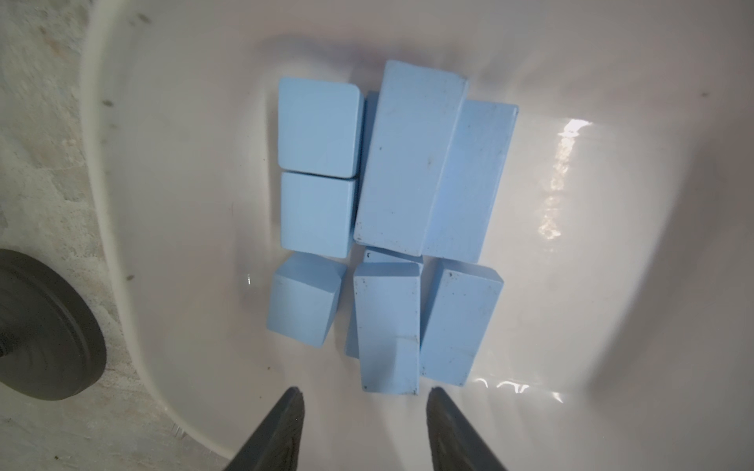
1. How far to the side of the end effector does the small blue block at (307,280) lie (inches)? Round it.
Something like 1 in left.
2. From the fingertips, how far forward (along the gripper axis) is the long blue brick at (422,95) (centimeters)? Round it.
About 4 cm along the axis.
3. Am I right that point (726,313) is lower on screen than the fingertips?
No.
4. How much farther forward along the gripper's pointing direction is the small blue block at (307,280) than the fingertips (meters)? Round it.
0.04 m in the pointing direction.
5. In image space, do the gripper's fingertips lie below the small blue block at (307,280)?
Yes.
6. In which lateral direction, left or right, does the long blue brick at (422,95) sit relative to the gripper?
I'm going with right.
